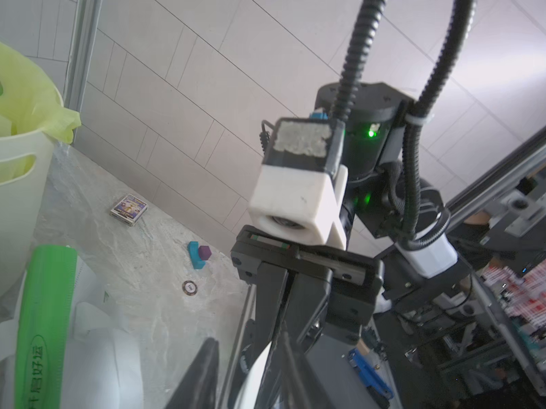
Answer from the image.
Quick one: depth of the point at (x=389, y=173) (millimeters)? approximately 218 mm
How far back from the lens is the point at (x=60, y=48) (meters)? approximately 0.519 m
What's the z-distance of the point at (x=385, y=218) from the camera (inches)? approximately 9.3 in
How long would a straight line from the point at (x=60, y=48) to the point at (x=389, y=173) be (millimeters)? approximately 762 mm
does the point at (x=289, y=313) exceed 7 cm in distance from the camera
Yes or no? yes
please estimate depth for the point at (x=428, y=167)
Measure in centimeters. approximately 61.3 cm
